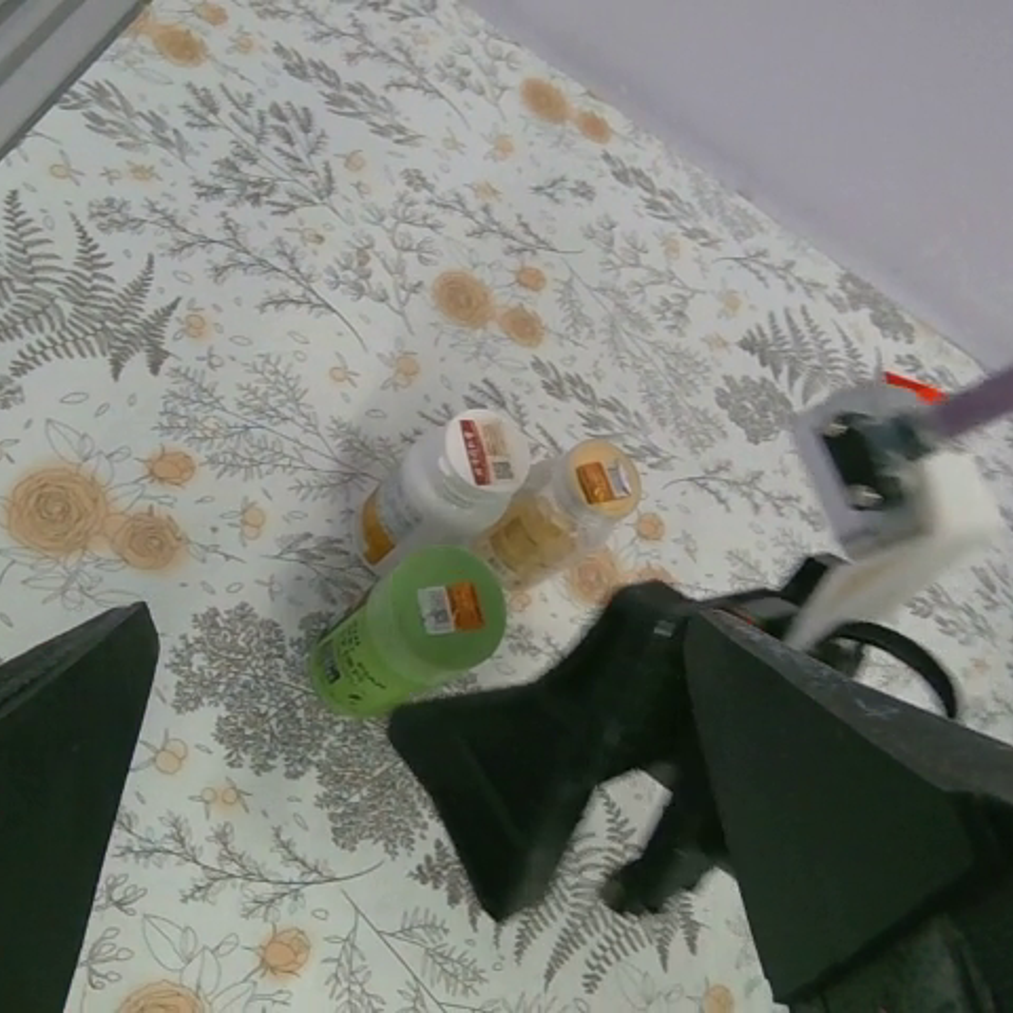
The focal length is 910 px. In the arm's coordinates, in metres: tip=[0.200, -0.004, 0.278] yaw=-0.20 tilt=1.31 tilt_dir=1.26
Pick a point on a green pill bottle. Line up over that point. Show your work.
Green pill bottle: pixel (416, 634)
Spot straight below the gripper: (169, 803)
Error right in the image ≈ 0.067 m
Error up in the image ≈ 0.052 m
Image right, in the arm's axes = (cos(yaw), sin(yaw)) = (cos(-0.20), sin(-0.20)) = (0.980, -0.199)
Image up, in the arm's axes = (-sin(yaw), cos(yaw)) = (0.199, 0.980)
Move = error right * image right + error up * image up = 0.067 * (0.980, -0.199) + 0.052 * (0.199, 0.980) = (0.076, 0.038) m
Goal = tip + move = (0.200, -0.004) + (0.076, 0.038) = (0.276, 0.034) m
Distance to move = sqrt(0.076^2 + 0.038^2) = 0.085 m
Lined up already (within 0.02 m)? 0.085 >= 0.02, so no
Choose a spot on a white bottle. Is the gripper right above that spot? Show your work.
White bottle: pixel (435, 505)
Spot straight below the gripper: (169, 803)
Error right in the image ≈ 0.085 m
Error up in the image ≈ 0.116 m
Image right, in the arm's axes = (cos(yaw), sin(yaw)) = (cos(-0.20), sin(-0.20)) = (0.980, -0.199)
Image up, in the arm's axes = (-sin(yaw), cos(yaw)) = (0.199, 0.980)
Move = error right * image right + error up * image up = 0.085 * (0.980, -0.199) + 0.116 * (0.199, 0.980) = (0.106, 0.097) m
Goal = tip + move = (0.200, -0.004) + (0.106, 0.097) = (0.306, 0.093) m
Distance to move = sqrt(0.106^2 + 0.097^2) = 0.144 m
Lined up (within 0.02 m)? 0.144 >= 0.02, so no
